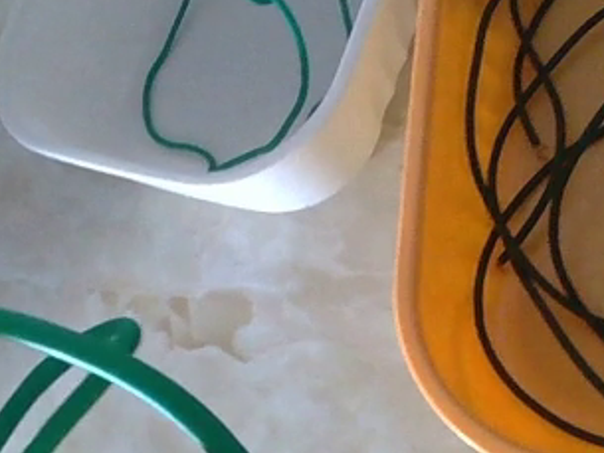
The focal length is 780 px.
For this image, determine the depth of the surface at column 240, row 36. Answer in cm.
I'd estimate 35.2 cm.
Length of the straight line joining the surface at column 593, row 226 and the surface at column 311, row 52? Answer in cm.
Close to 13.8 cm.
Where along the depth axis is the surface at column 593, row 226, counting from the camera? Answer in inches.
It's 10.5 in away.
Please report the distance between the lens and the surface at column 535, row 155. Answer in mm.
280 mm from the camera.
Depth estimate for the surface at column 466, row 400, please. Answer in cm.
Estimated at 22.0 cm.
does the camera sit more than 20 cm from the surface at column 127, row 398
yes
